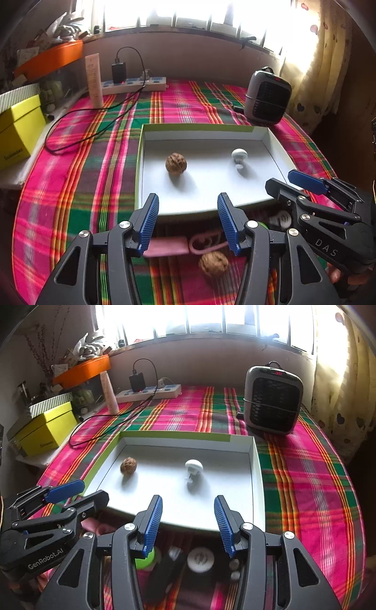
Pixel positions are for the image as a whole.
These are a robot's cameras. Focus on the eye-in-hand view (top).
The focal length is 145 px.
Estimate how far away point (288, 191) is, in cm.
11.1
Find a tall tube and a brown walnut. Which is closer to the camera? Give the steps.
Tall tube: pixel (94, 81), depth ~ 25.2 cm
Brown walnut: pixel (176, 163), depth ~ 18.4 cm
Comparison: 18.4 < 25.2
Closer to the camera: brown walnut
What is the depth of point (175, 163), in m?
0.184
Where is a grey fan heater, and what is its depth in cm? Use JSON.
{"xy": [267, 101], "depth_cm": 28.5}
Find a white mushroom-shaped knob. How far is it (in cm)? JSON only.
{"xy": [239, 155], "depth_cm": 21.4}
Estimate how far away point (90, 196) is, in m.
0.159
